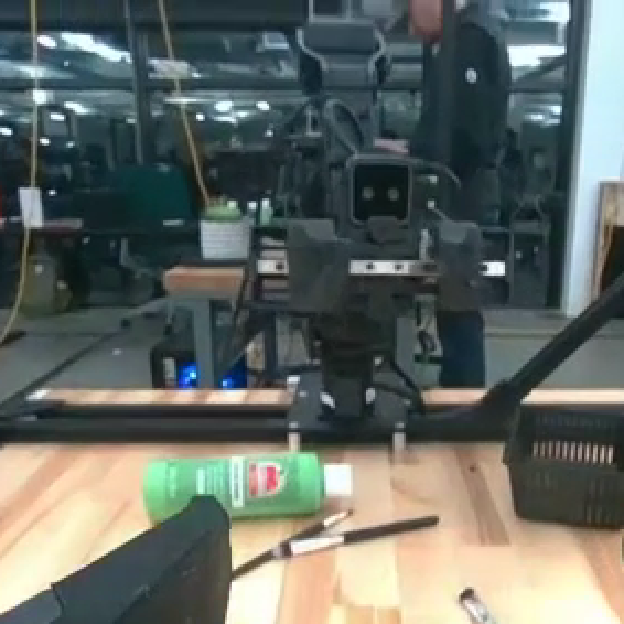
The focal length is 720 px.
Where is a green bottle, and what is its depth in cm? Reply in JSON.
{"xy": [267, 486], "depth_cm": 56.0}
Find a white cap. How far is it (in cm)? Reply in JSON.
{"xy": [336, 470], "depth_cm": 58.8}
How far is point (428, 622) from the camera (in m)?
0.445
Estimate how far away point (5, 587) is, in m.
0.480
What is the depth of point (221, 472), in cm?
56.0
